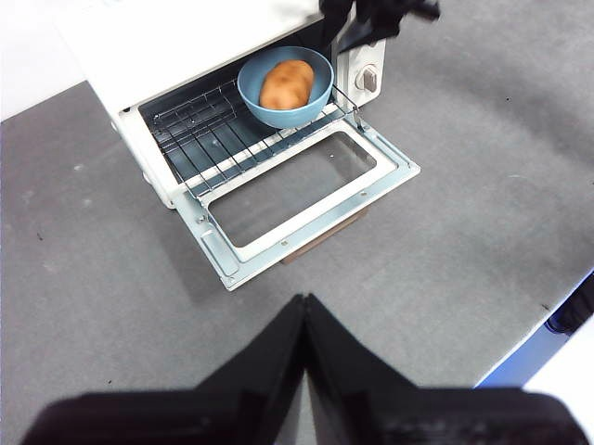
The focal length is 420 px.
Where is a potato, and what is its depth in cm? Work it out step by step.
Pixel: (285, 83)
Endpoints: (262, 81), (312, 87)
Apparent span = √((312 - 262)² + (87 - 81)²) = 50 px
Actual span ≈ 6.4 cm
Distance = focal length · actual span / apparent span = 420 · 6.4 / 50 = 53.8 cm
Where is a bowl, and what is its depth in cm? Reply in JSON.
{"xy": [276, 114], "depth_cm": 50.9}
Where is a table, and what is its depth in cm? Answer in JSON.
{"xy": [102, 240], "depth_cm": 57.2}
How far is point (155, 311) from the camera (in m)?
0.51
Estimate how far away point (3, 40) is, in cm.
63.1
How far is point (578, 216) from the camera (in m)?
0.54
